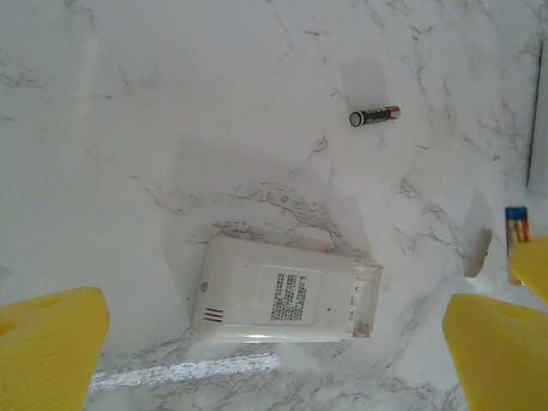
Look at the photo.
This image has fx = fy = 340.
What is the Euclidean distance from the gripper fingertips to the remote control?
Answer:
9.1 centimetres
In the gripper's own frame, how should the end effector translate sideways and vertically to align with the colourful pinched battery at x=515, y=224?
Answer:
right: 12.7 centimetres / down: 2.4 centimetres
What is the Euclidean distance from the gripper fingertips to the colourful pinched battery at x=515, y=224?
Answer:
15.3 centimetres
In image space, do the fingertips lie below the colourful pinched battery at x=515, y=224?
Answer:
yes
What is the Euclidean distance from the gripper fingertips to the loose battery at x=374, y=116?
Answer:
17.5 centimetres
